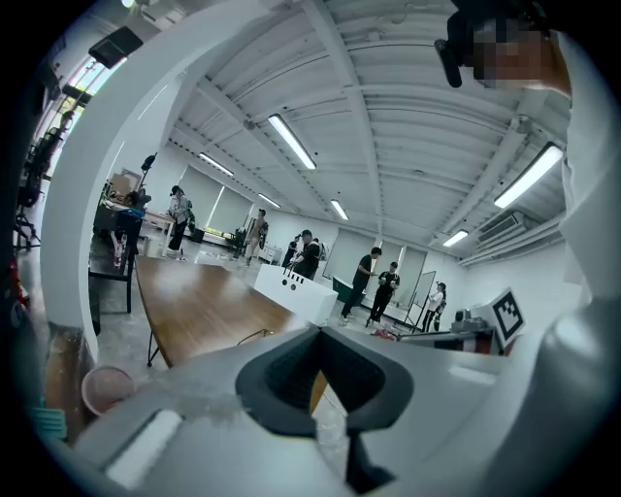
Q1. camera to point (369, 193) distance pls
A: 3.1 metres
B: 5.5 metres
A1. A

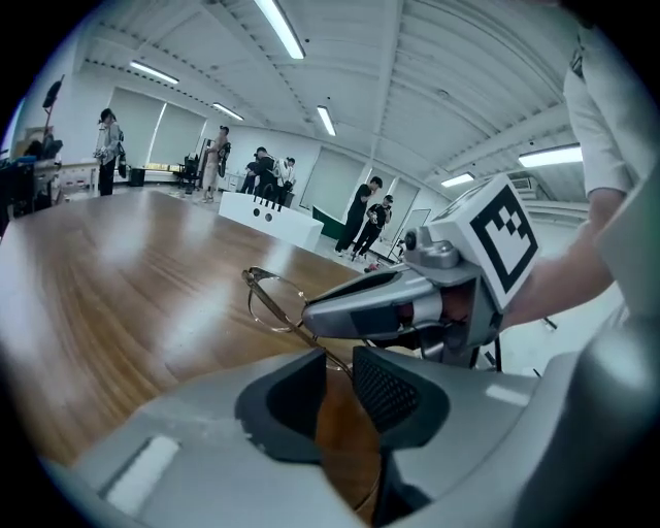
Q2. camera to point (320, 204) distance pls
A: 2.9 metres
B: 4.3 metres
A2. B

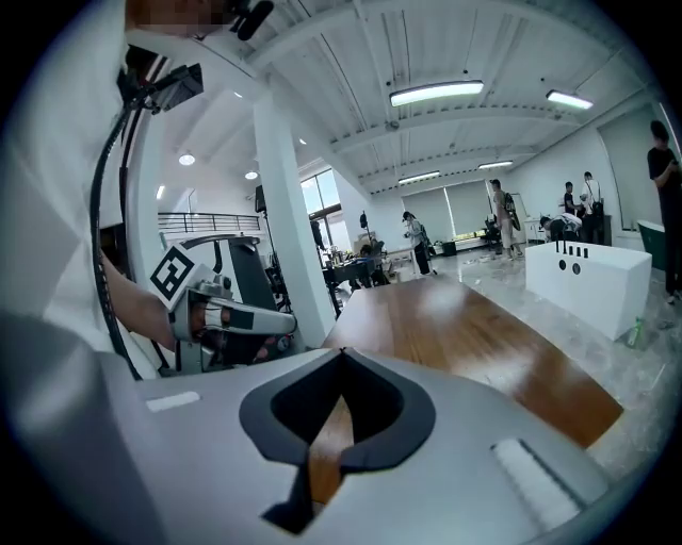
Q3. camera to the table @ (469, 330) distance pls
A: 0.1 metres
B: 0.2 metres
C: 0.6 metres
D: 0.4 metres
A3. D

